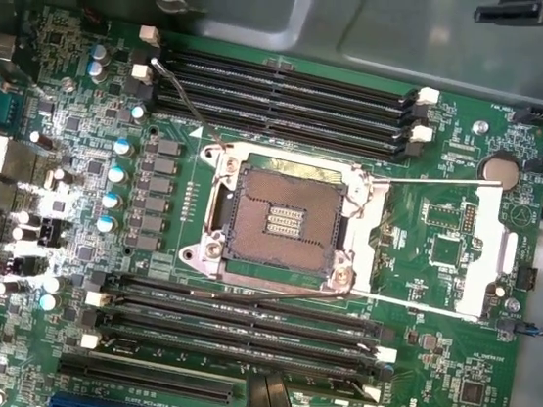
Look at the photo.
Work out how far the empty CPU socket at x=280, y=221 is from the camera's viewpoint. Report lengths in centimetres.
Depth: 21.1 centimetres.
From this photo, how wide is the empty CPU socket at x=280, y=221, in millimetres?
Maybe 59 millimetres.
